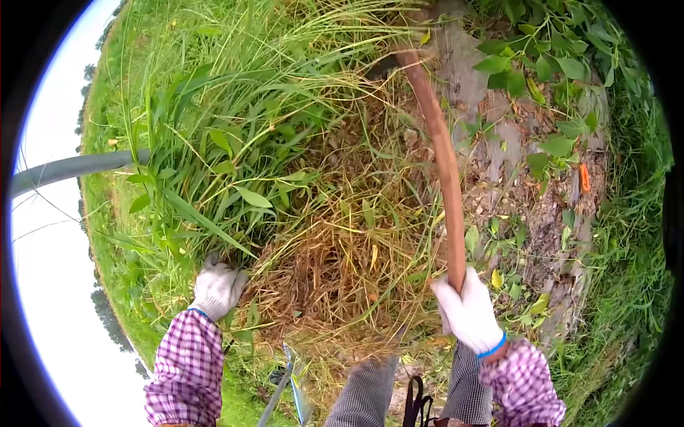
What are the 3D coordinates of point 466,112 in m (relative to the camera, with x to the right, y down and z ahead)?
(0.343, -0.309, 0.496)

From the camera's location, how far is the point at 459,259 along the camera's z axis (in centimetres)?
25.6

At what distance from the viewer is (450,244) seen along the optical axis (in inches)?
10.35

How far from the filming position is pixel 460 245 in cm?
25.7

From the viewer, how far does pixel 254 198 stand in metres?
0.312

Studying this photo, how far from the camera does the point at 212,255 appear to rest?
388 millimetres

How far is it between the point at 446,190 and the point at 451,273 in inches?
4.33

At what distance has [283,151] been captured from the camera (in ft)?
1.215

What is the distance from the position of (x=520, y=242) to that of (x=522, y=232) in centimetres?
3.7

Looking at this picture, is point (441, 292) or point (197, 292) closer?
point (441, 292)

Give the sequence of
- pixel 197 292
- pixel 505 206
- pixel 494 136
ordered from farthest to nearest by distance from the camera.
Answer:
pixel 505 206 → pixel 494 136 → pixel 197 292

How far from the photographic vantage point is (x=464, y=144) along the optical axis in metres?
0.547

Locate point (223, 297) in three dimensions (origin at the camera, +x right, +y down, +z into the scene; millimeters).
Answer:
(-218, 137, 331)

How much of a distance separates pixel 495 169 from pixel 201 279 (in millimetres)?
798

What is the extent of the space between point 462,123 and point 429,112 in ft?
1.147

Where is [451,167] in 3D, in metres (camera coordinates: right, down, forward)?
(0.139, -0.071, 0.257)

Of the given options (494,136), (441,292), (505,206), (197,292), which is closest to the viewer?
(441,292)

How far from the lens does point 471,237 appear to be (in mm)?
605

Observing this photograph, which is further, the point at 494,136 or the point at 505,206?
the point at 505,206

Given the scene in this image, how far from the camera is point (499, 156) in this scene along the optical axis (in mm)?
517

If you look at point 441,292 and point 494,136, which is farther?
point 494,136

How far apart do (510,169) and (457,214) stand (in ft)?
1.540

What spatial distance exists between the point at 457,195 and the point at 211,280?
0.426 m
